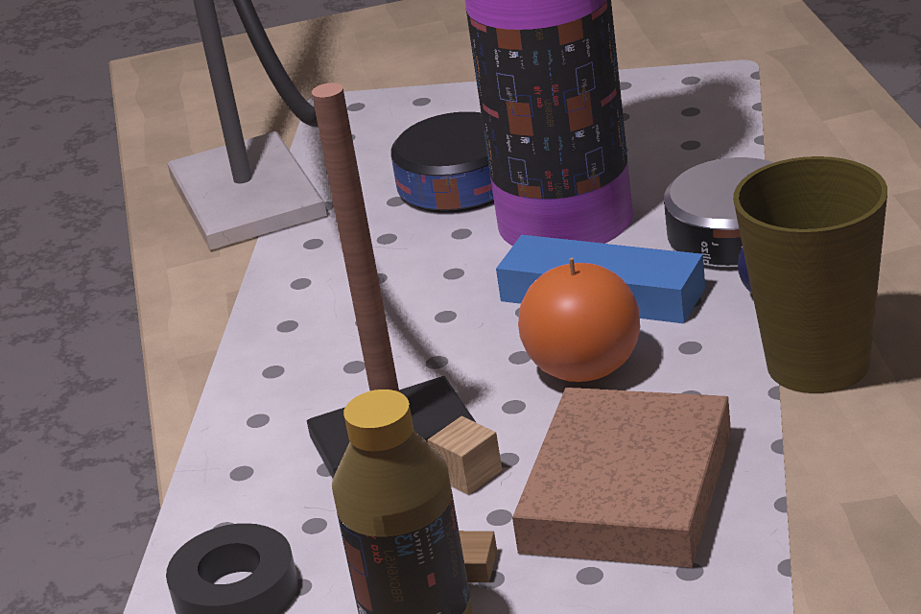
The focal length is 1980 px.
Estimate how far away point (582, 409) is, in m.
1.057
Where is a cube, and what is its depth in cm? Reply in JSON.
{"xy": [468, 453], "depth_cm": 103.7}
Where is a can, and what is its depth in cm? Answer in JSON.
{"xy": [443, 163], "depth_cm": 129.4}
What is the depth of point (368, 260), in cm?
103.1
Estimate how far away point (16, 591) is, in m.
2.014
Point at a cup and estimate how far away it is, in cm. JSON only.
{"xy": [814, 267], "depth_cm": 102.8}
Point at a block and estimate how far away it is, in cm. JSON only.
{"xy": [641, 269], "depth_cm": 117.1}
